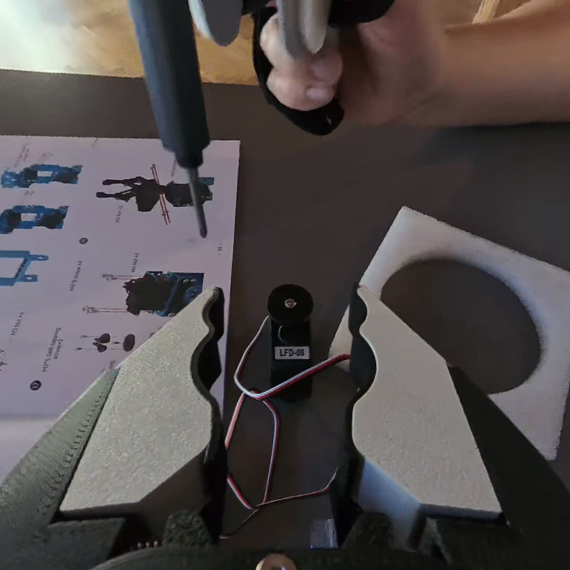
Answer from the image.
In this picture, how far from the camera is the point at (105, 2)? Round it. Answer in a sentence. The point at (105, 2) sits about 2.65 metres away.
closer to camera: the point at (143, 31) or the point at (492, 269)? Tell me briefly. The point at (143, 31), I think.
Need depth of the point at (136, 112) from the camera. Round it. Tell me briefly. About 0.31 metres from the camera.
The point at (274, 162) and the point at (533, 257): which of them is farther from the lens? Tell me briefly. The point at (274, 162).
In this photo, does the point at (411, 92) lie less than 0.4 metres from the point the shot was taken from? Yes.
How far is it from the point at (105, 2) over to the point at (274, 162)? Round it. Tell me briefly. Roughly 3.16 metres.
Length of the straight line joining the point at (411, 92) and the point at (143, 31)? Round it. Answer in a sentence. My estimate is 0.16 metres.
